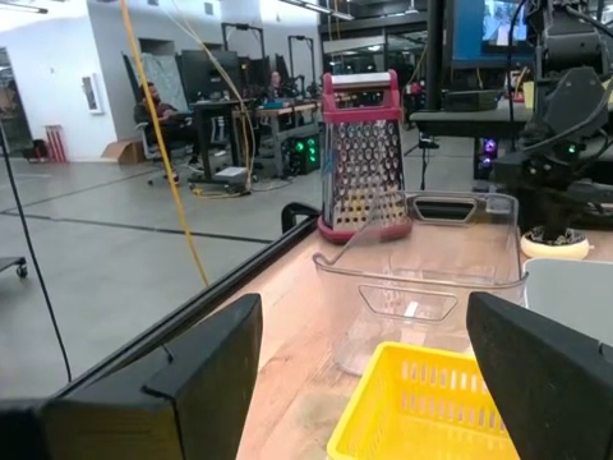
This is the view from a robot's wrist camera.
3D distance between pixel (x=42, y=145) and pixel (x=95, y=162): 0.83 m
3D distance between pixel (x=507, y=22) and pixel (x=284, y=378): 1.09 m
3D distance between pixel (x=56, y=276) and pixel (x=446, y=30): 2.83 m
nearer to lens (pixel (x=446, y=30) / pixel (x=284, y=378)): Pixel (x=284, y=378)
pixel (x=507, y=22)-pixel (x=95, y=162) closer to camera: Pixel (x=507, y=22)
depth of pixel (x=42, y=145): 6.47 m
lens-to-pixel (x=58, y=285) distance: 2.70 m
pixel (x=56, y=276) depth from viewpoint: 2.83 m
